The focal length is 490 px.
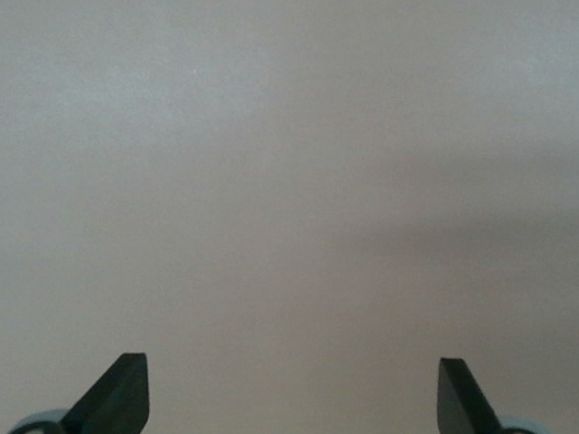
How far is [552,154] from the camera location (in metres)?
0.608

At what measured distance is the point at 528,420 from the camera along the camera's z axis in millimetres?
677

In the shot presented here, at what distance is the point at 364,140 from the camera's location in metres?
0.616

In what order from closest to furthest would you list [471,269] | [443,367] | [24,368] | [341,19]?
[443,367]
[341,19]
[471,269]
[24,368]

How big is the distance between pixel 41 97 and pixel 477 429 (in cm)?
65.0

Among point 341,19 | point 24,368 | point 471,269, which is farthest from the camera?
point 24,368

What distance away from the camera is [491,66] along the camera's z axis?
59.2 centimetres

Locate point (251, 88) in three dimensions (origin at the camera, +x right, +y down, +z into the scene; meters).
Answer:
(-0.047, -0.159, 0.610)

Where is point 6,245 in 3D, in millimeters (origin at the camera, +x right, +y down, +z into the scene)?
(-364, 35, 662)

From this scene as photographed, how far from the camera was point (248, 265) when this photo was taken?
65.3 centimetres

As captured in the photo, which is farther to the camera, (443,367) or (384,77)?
(384,77)

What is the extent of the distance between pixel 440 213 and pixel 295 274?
0.205m

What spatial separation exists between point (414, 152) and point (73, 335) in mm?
511

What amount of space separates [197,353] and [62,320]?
18.3 cm

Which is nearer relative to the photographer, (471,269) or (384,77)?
(384,77)

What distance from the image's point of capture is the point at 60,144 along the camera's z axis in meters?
0.634

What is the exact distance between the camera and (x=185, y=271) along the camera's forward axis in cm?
65.8

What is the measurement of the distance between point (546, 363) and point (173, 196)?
55.1 cm

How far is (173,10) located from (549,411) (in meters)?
0.731

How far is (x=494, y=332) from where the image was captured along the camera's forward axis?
655 millimetres

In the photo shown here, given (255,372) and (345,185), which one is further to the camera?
(255,372)

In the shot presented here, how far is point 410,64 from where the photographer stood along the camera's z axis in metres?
0.596

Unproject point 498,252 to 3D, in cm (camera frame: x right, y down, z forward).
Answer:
(27.6, 4.7, 63.5)
